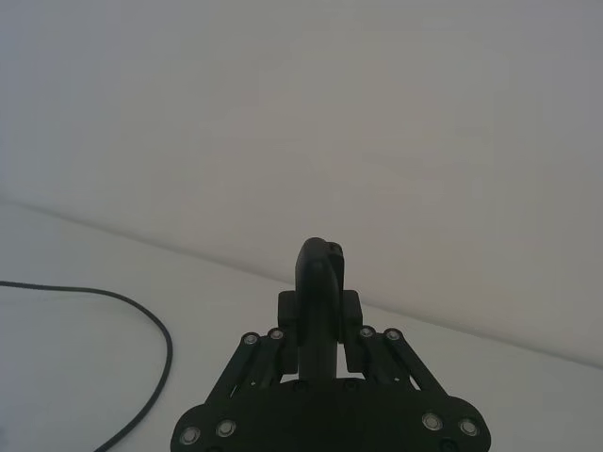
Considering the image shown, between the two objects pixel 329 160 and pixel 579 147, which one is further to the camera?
pixel 329 160

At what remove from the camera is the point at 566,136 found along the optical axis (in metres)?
0.282

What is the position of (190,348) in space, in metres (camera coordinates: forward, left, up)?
(0.334, 0.102, -0.111)

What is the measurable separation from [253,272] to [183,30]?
0.281m

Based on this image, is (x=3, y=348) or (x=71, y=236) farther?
(x=71, y=236)

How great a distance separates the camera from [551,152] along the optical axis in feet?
0.953

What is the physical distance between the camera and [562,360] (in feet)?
1.163

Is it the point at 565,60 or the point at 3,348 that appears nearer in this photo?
the point at 565,60

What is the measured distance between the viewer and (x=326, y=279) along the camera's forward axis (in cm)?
15.0

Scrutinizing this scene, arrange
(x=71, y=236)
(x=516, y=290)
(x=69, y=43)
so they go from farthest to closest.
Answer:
(x=71, y=236), (x=69, y=43), (x=516, y=290)

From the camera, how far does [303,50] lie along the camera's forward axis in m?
0.326

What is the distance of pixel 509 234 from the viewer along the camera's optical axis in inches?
13.18

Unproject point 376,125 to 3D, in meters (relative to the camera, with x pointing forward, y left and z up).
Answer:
(0.334, -0.066, 0.091)

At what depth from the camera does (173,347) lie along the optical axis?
0.337 metres

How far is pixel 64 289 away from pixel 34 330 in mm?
55

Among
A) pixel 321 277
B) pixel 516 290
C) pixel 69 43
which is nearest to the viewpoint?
pixel 321 277

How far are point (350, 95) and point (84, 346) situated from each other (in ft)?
1.079

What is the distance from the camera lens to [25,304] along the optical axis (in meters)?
0.379

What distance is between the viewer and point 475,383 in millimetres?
326

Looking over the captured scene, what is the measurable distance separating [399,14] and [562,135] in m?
0.157

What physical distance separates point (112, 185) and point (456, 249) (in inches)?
17.36

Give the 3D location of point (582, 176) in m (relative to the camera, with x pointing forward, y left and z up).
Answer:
(0.291, -0.222, 0.039)

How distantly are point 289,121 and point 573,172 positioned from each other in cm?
24.7
